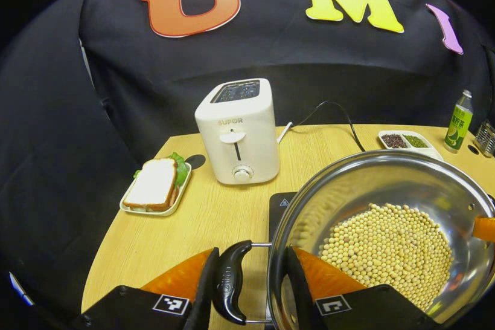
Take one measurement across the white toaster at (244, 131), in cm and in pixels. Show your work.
True span ≈ 10.4 cm
Edges: (201, 137), (274, 128)
Span in the image = sqrt((274 - 201)^2 + (137 - 128)^2) = 74 px
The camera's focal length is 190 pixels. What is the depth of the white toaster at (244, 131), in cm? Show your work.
Depth = focal length * true span / span in the image = 190 * 10.4 / 74 = 26.7 cm
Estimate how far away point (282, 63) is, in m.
0.415
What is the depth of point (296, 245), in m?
0.157
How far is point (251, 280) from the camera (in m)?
0.193
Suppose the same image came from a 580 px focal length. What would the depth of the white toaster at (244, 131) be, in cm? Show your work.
Depth = focal length * true span / span in the image = 580 * 10.4 / 74 = 81.5 cm
